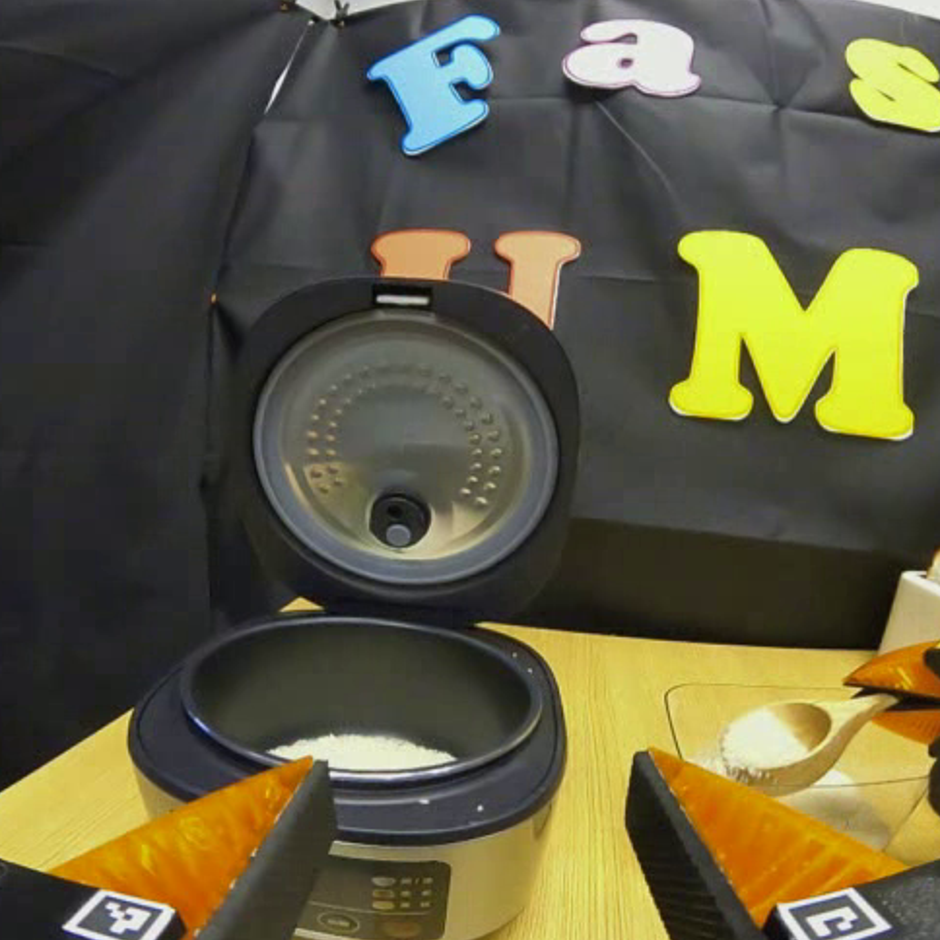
Looking through the camera, the lid at (408, 383) is about 35.3 cm away.
Measured across, the lid at (408, 383) comes to 19.8 cm.
